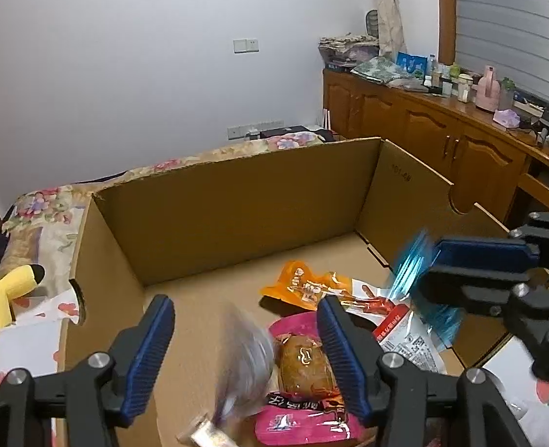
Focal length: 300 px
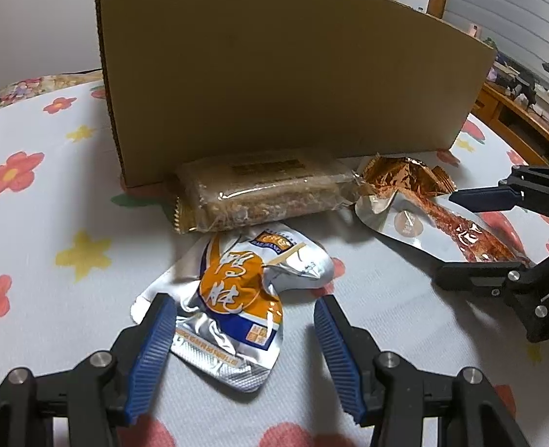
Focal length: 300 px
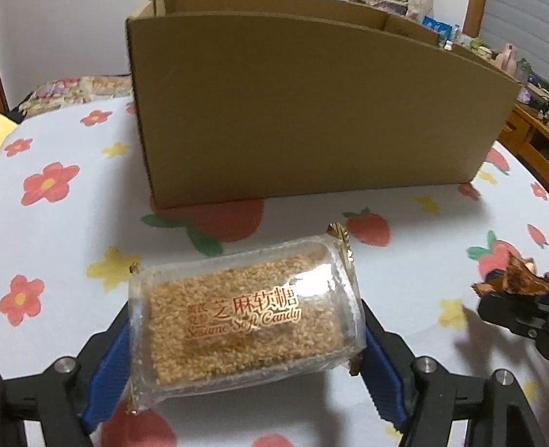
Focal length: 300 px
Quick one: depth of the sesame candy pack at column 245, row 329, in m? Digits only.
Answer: 0.09
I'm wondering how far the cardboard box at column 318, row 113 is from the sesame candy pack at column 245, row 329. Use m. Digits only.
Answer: 0.12
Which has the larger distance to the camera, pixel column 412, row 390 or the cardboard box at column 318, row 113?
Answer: cardboard box at column 318, row 113
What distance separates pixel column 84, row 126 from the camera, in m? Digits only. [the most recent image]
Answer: 0.25
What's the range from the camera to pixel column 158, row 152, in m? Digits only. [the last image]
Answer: 0.15
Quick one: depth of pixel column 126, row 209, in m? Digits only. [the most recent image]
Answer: 0.18
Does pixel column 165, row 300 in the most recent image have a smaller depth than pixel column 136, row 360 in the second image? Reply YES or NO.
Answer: NO
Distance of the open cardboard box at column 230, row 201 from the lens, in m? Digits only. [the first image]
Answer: 0.28
